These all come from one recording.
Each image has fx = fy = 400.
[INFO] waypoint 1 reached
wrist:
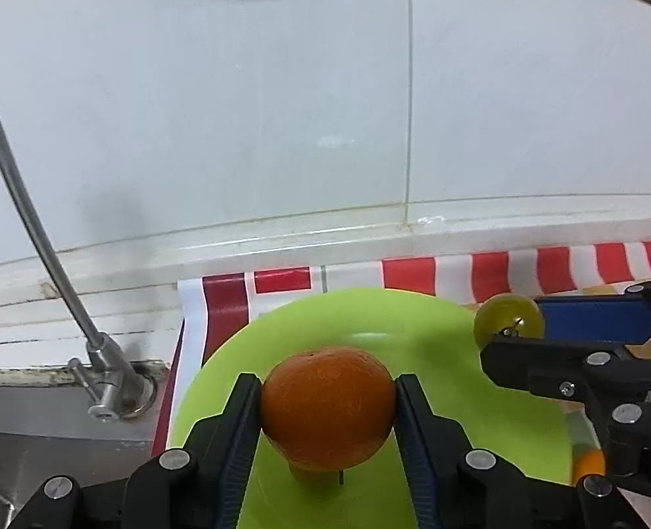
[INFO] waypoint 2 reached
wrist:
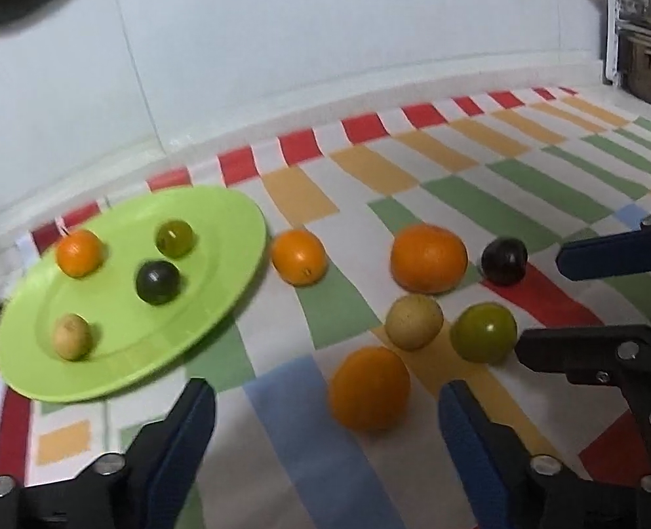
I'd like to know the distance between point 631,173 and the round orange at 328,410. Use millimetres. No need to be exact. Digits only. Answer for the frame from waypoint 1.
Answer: 368
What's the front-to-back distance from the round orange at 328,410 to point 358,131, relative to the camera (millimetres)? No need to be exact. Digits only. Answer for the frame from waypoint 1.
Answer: 163
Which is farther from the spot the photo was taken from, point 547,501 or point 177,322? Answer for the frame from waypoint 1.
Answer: point 177,322
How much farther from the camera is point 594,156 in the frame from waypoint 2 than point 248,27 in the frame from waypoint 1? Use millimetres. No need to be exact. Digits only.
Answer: 115
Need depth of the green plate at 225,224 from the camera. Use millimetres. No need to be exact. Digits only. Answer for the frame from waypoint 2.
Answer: 283
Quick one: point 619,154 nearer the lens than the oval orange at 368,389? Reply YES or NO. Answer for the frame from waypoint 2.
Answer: NO.
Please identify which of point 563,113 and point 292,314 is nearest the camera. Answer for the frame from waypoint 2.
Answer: point 292,314
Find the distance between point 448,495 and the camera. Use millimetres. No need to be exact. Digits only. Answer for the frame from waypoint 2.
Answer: 128
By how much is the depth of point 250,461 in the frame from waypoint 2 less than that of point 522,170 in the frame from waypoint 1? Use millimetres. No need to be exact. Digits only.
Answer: 133
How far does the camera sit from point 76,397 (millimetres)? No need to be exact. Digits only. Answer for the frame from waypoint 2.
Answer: 168
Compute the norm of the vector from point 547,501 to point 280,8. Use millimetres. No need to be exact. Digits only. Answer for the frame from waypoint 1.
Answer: 253
